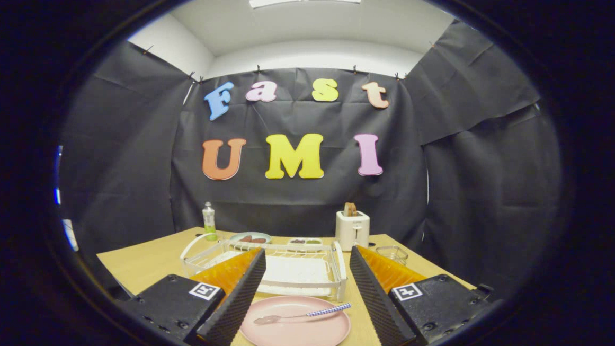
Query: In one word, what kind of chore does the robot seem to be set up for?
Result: Dishes
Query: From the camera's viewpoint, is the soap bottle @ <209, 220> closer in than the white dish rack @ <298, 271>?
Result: No
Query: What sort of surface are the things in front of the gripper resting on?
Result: A light wooden table
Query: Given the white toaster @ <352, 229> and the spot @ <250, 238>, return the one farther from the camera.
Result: My answer is the spot @ <250, 238>.
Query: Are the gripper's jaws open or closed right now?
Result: Open
